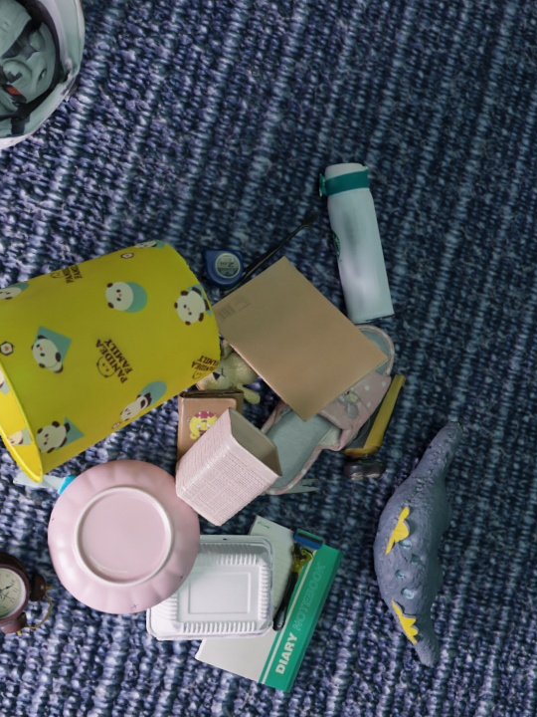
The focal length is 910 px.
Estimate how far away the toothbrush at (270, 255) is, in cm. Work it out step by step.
Edges: (221, 297), (317, 212)
Real size across the view: about 17.8 cm
Size in pixels = sqrt((317 - 221)^2 + (297 - 212)^2) = 128 px
Depth = focal length * real size / size in pixels = 910 * 17.8 / 128 = 126.5 cm
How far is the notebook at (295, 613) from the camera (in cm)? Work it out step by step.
Edges: (300, 530), (242, 677)
Real size across the view: about 21.9 cm
Size in pixels = sqrt((300 - 242)^2 + (677 - 530)^2) = 158 px
Depth = focal length * real size / size in pixels = 910 * 21.9 / 158 = 126.1 cm
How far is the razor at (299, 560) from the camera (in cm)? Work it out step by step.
Edges: (303, 530), (282, 627)
Real size across the view: about 13.8 cm
Size in pixels = sqrt((303 - 282)^2 + (627 - 530)^2) = 99 px
Depth = focal length * real size / size in pixels = 910 * 13.8 / 99 = 126.8 cm
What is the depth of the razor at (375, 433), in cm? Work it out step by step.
Edges: (395, 373), (371, 479)
Real size across the view: about 15.5 cm
Size in pixels = sqrt((395 - 371)^2 + (479 - 373)^2) = 109 px
Depth = focal length * real size / size in pixels = 910 * 15.5 / 109 = 129.4 cm
